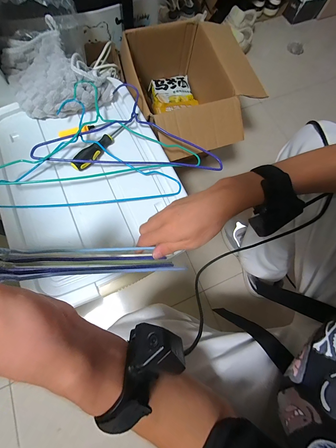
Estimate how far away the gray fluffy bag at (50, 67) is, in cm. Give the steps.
Edges: (47, 14), (102, 105)
Real size ≈ 25.6 cm
Size in pixels = √((102 - 47)² + (105 - 14)²) = 106 px
Focal length ≈ 210 px
Depth = focal length · real size / size in pixels = 210 · 25.6 / 106 = 50.7 cm
